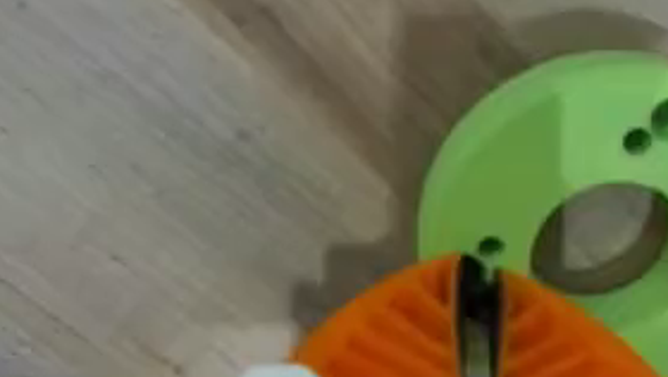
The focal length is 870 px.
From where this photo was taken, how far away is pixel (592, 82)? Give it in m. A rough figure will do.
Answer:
0.19
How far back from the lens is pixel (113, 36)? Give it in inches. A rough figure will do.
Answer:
8
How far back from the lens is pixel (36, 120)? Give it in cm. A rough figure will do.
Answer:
22
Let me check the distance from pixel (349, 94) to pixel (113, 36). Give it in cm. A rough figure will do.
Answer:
5
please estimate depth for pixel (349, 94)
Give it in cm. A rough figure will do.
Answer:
21
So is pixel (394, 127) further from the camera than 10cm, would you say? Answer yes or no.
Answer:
Yes.
